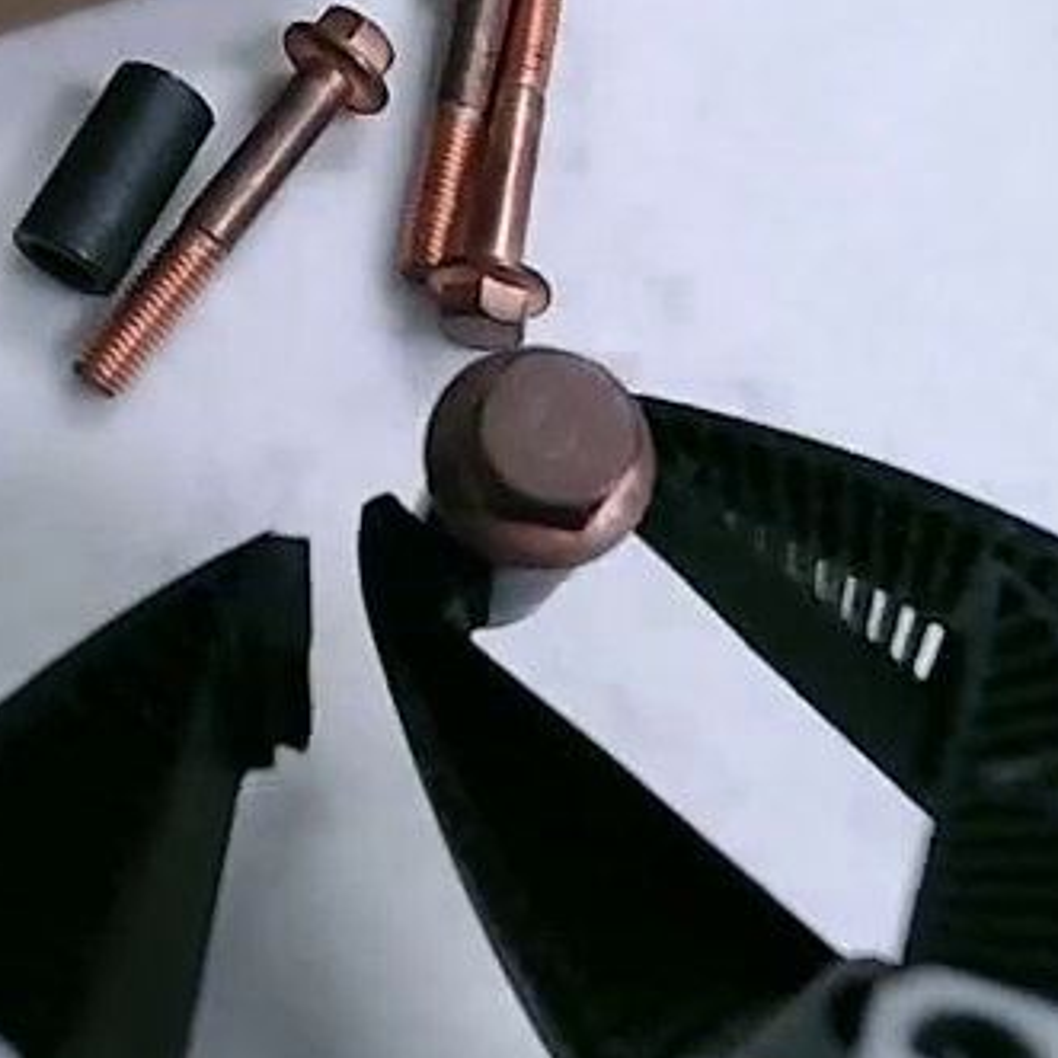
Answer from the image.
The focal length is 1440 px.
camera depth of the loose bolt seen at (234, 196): 23 centimetres
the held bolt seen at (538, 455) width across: 2 centimetres
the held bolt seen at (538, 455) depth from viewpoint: 12 centimetres
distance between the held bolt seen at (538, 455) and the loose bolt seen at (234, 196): 12 centimetres
